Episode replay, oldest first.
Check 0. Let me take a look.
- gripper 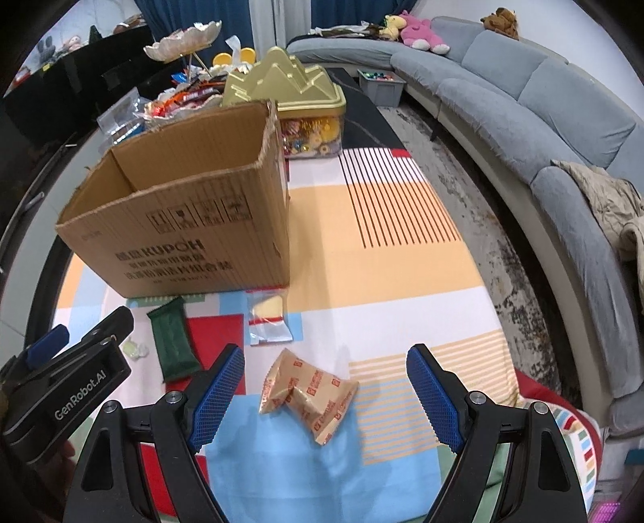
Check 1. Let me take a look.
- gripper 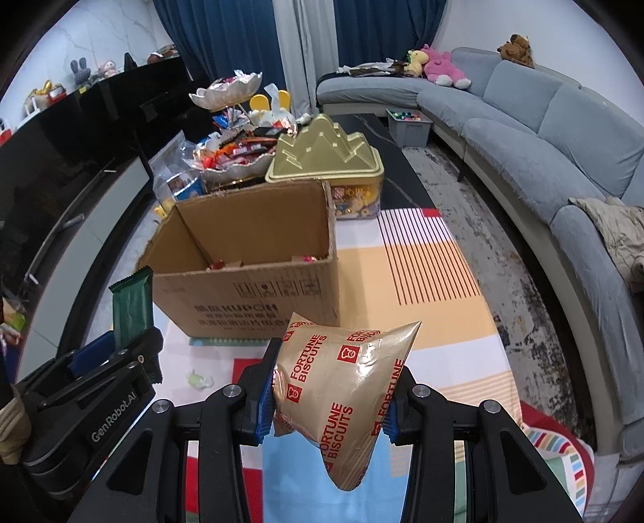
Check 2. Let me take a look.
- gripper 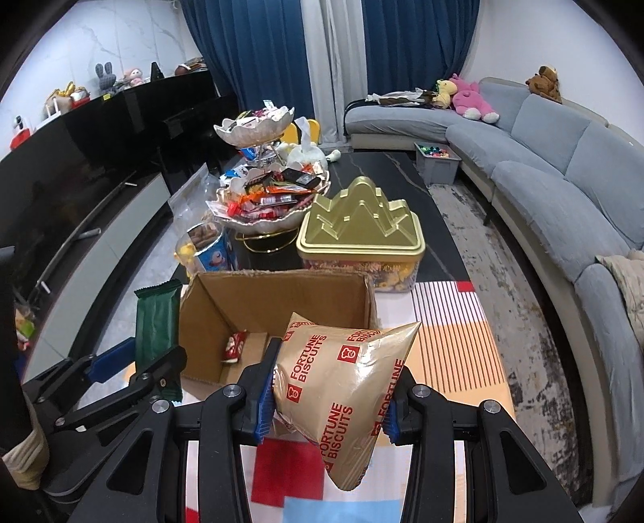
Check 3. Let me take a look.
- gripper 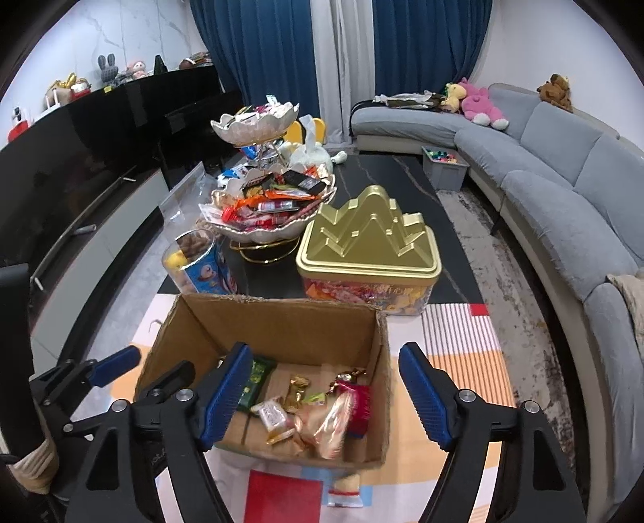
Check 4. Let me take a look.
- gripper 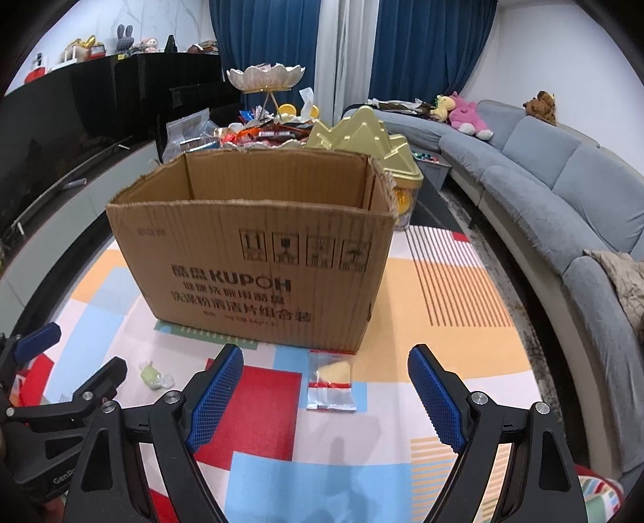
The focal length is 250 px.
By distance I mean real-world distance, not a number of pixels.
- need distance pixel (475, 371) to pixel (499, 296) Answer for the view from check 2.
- approximately 73.6 cm
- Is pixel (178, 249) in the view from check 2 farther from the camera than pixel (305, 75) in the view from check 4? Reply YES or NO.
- NO
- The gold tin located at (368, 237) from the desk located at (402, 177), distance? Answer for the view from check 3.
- approximately 55.4 cm
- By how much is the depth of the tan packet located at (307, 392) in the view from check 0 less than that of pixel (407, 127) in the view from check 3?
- 125.8 cm
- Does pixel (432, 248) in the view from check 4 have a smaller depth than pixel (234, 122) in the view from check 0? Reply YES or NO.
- NO
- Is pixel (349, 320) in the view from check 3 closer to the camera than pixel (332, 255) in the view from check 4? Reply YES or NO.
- NO
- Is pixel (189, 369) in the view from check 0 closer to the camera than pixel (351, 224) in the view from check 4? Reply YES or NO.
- NO
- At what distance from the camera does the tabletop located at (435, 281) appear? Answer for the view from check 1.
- approximately 36.8 cm
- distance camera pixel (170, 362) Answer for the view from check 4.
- approximately 21.4 cm
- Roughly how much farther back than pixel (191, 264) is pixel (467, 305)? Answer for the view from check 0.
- approximately 4.9 cm
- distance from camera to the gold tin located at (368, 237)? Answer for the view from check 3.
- approximately 31.9 cm
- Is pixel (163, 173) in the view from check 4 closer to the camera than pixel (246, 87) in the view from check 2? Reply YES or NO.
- YES
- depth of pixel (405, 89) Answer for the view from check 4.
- approximately 192.8 cm
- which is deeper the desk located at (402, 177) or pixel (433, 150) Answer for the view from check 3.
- pixel (433, 150)
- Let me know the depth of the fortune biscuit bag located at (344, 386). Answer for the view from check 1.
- approximately 7.5 cm
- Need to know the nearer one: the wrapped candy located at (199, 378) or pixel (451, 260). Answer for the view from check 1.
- the wrapped candy located at (199, 378)
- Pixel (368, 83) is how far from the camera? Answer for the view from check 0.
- approximately 121.2 cm
